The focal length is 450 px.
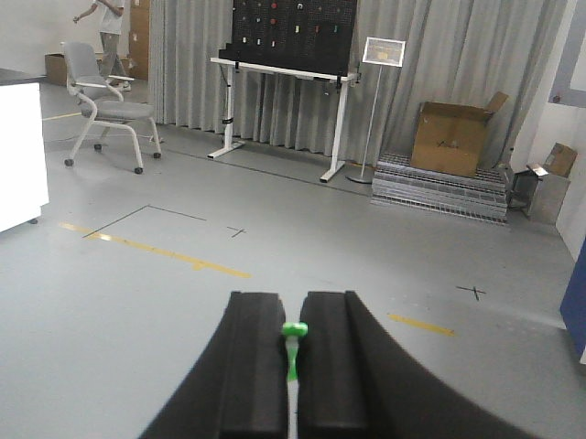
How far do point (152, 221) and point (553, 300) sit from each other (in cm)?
216.5

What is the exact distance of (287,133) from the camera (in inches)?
170.69

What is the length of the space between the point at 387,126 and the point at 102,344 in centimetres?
312.8

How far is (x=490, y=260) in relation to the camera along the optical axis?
2.628 meters

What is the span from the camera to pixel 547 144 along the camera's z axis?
3618mm

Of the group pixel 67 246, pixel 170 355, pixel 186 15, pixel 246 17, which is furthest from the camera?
pixel 186 15

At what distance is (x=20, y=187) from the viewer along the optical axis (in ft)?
7.500

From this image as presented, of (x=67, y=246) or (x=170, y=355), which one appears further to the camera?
(x=67, y=246)

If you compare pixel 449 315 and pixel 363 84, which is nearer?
pixel 449 315

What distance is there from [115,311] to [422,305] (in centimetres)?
132.8

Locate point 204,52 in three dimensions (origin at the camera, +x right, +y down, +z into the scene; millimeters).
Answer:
(-858, -1493, 4428)

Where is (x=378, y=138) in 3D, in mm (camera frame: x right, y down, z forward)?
(772, -601, 4066)

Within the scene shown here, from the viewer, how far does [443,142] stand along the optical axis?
3.423m

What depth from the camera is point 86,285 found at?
6.398ft

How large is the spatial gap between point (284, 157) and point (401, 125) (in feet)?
3.606

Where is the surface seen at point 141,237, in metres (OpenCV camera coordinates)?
(-0.806, 0.172, 2.420)

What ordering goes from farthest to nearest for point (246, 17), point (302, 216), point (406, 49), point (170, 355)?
point (406, 49) → point (246, 17) → point (302, 216) → point (170, 355)

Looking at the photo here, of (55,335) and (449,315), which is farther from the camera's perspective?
(449,315)

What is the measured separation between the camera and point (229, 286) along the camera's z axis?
205.1 cm

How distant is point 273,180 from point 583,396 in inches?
94.66

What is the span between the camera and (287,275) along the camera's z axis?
2199mm

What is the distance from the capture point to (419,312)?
2.028 metres

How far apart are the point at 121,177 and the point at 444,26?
2.809 metres
